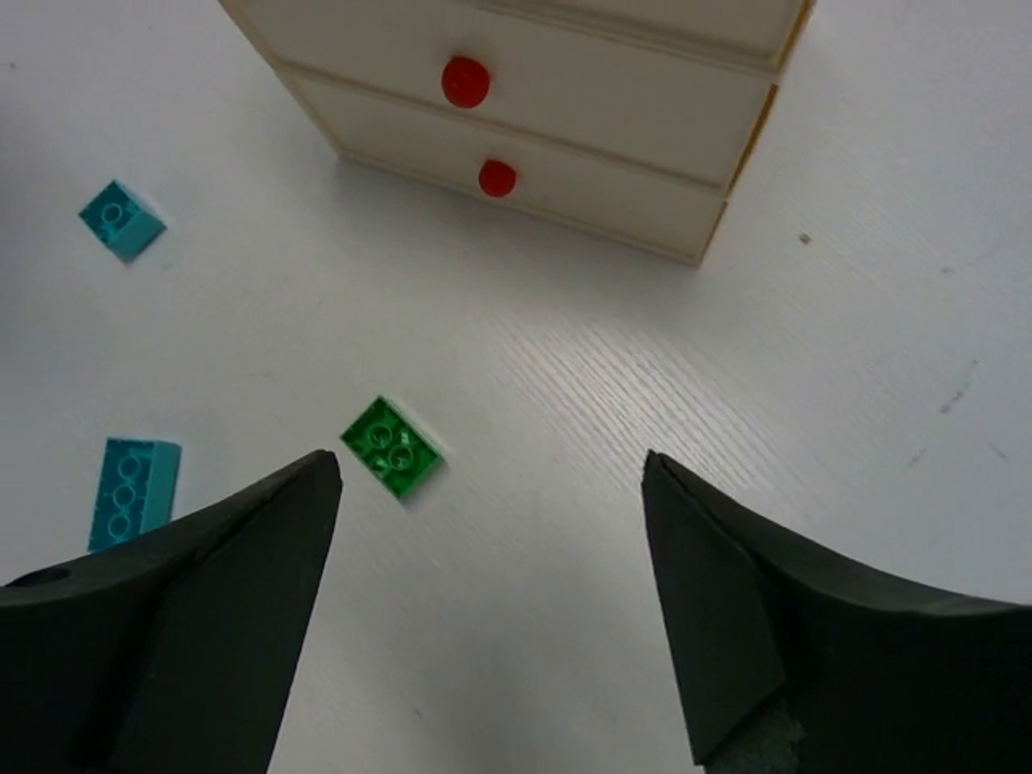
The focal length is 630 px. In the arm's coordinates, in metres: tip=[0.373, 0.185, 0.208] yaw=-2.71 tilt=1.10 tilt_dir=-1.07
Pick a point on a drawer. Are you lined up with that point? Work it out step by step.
Drawer: at (632, 205)
Spot straight below the gripper: (546, 502)
Offset right in the image ≈ 0.046 m
Offset up in the image ≈ 0.142 m
Image right, in the arm's axes = (cos(yaw), sin(yaw)) = (cos(-2.71), sin(-2.71)) = (-0.908, -0.418)
Image up, in the arm's axes = (-sin(yaw), cos(yaw)) = (0.418, -0.908)
Move = offset right · image right + offset up · image up = 0.046 · (-0.908, -0.418) + 0.142 · (0.418, -0.908) = (0.018, -0.148) m
Target = tip + move = (0.373, 0.185) + (0.018, -0.148) = (0.391, 0.037) m
Length of the move = √(0.018² + (-0.148)²) = 0.149 m
Lined up (within 0.02 m)? 0.149 ≥ 0.02, so no
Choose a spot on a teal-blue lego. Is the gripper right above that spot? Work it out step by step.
Teal-blue lego: at (141, 468)
Spot straight below the gripper: (546, 502)
Offset right in the image ≈ -0.224 m
Offset up in the image ≈ 0.016 m
Image right, in the arm's axes = (cos(yaw), sin(yaw)) = (cos(-2.71), sin(-2.71)) = (-0.908, -0.418)
Image up, in the arm's axes = (-sin(yaw), cos(yaw)) = (0.418, -0.908)
Move = offset right · image right + offset up · image up = -0.224 · (-0.908, -0.418) + 0.016 · (0.418, -0.908) = (0.210, 0.079) m
Target = tip + move = (0.373, 0.185) + (0.210, 0.079) = (0.583, 0.264) m
Length of the move = √(0.210² + 0.079²) = 0.224 m
Lined up (within 0.02 m)? 0.224 ≥ 0.02, so no
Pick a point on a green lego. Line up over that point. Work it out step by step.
Green lego: at (381, 439)
Spot straight below the gripper: (546, 502)
Offset right in the image ≈ -0.086 m
Offset up in the image ≈ 0.032 m
Image right, in the arm's axes = (cos(yaw), sin(yaw)) = (cos(-2.71), sin(-2.71)) = (-0.908, -0.418)
Image up, in the arm's axes = (-sin(yaw), cos(yaw)) = (0.418, -0.908)
Move = offset right · image right + offset up · image up = -0.086 · (-0.908, -0.418) + 0.032 · (0.418, -0.908) = (0.091, 0.007) m
Target = tip + move = (0.373, 0.185) + (0.091, 0.007) = (0.464, 0.192) m
Length of the move = √(0.091² + 0.007²) = 0.091 m
Lined up before moving (within 0.02 m)? 0.091 ≥ 0.02, so no
